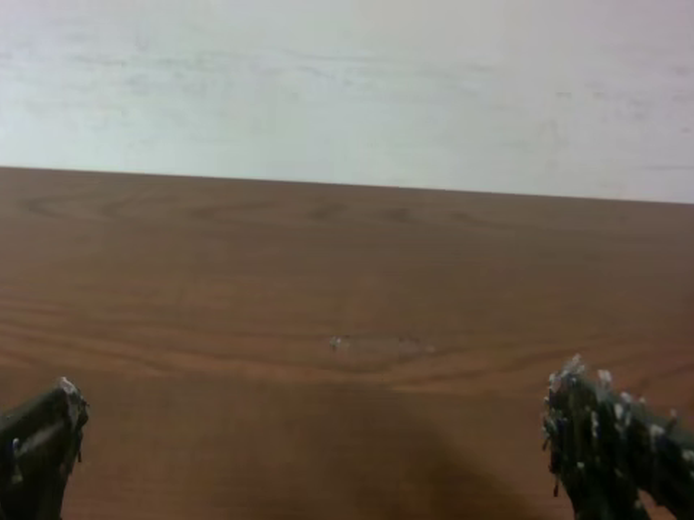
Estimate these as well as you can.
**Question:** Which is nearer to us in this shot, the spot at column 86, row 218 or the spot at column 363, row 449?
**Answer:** The spot at column 363, row 449.

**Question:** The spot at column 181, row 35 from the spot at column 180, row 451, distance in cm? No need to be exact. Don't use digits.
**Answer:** Forty-five centimetres.

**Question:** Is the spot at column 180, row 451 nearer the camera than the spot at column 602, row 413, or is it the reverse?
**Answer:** The spot at column 602, row 413.

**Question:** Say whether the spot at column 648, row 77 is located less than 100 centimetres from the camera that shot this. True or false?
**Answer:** True.

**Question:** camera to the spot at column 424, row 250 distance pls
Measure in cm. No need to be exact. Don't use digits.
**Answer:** Forty-nine centimetres.

